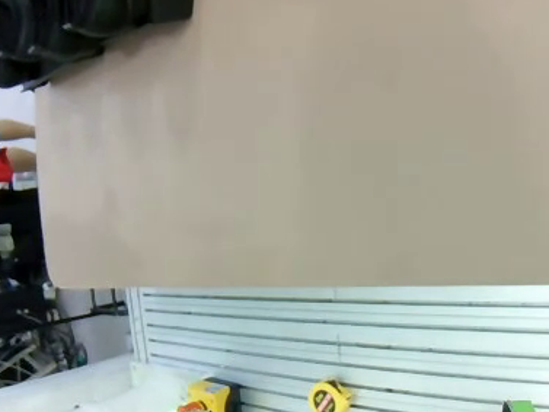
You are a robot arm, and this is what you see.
The spot at pixel column 408, row 112 and the spot at pixel column 310, row 255 differ in depth, and the closer of them is the spot at pixel column 408, row 112.
From where the picture was taken, the spot at pixel column 80, row 361 is about 2.935 meters away.
The range from the camera to the spot at pixel column 57, row 355 is 3.111 meters.
In camera coordinates, the spot at pixel column 508, row 354 has a depth of 0.550 meters.
In the depth comparison of the spot at pixel column 392, row 26 and the spot at pixel column 125, row 323, the closer one is the spot at pixel column 392, row 26.
